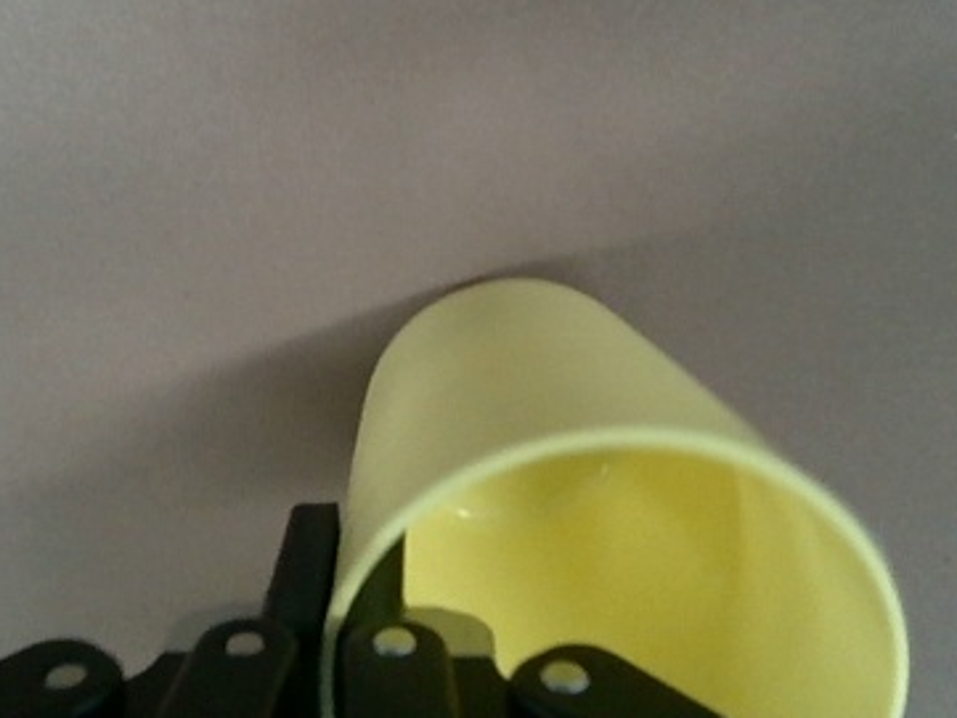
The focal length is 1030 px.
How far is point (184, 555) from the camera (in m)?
0.210
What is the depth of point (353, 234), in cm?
19.5
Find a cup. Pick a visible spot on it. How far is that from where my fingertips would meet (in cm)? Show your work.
Where the fingertips would meet: at (344, 609), depth ≈ 16.4 cm
Cup: at (568, 486), depth ≈ 21.0 cm
Forward = object depth - fingertip depth = 21.0 - 16.4 = 4.6 cm
Right of the fingertips ≈ 4.3 cm
Down from the fingertips ≈ -0.8 cm
Total distance = √(forward² + right² + down²) = √(4.6² + 4.3² + (-0.8)²) = 6.3 cm
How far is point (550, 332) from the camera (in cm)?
16.7
